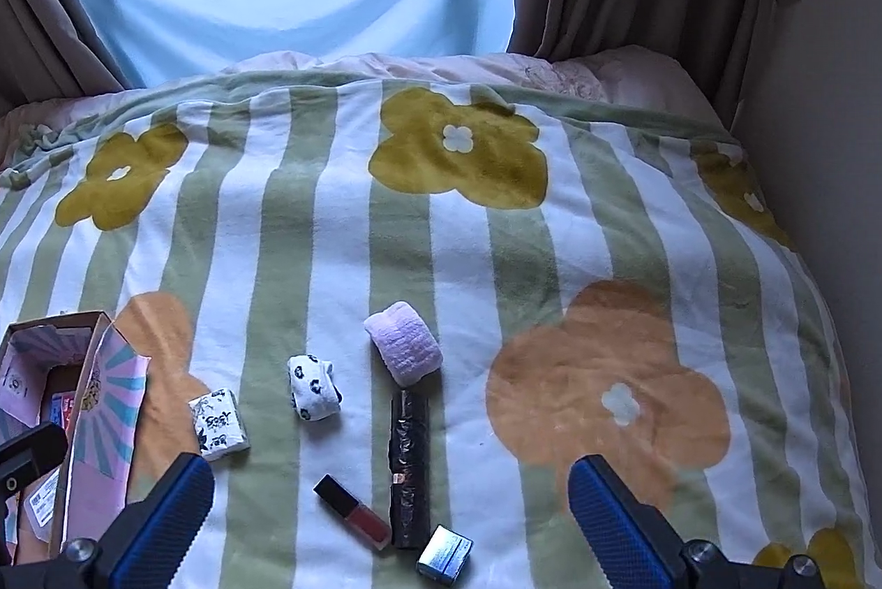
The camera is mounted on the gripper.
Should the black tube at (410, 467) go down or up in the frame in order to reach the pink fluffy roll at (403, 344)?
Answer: up
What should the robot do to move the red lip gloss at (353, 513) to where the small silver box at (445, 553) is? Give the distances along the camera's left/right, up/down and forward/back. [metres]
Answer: right 0.078 m, down 0.023 m, back 0.037 m
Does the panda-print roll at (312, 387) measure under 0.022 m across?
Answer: no
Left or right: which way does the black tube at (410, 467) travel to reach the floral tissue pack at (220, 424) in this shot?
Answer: left
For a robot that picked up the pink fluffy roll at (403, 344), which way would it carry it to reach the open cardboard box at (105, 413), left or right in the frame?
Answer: left
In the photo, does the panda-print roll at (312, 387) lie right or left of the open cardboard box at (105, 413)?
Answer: right
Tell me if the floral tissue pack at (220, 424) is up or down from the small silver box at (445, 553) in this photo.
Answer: up
